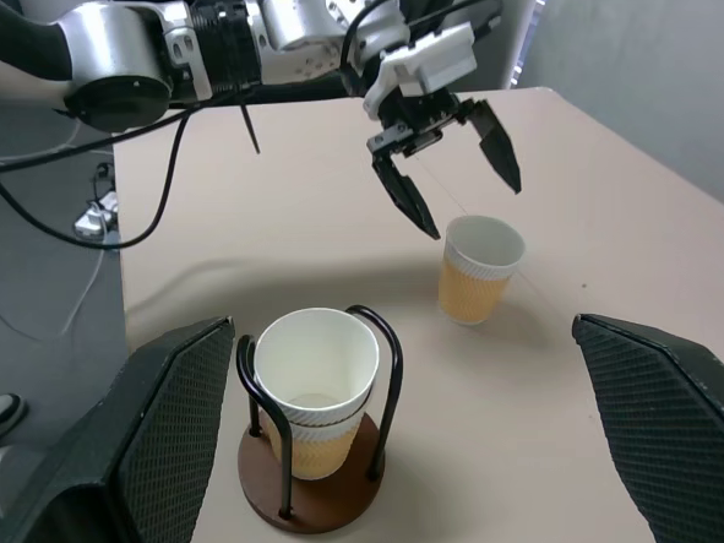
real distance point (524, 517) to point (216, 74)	15.2 inches
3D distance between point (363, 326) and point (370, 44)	8.0 inches
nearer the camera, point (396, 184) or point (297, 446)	point (297, 446)
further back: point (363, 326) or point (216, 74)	point (216, 74)
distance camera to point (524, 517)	13.0 inches
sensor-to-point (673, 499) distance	2.9 inches
